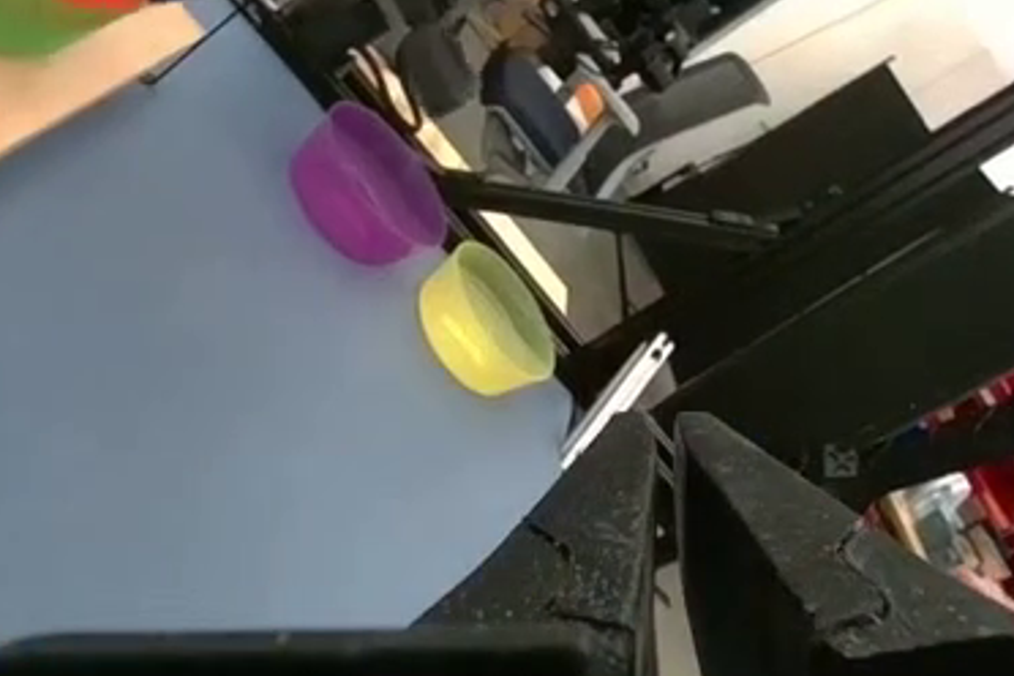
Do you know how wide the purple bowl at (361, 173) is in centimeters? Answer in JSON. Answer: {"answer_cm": 11}
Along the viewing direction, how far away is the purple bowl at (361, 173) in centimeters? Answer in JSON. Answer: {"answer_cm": 63}
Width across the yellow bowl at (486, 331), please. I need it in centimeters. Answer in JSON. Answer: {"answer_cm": 11}
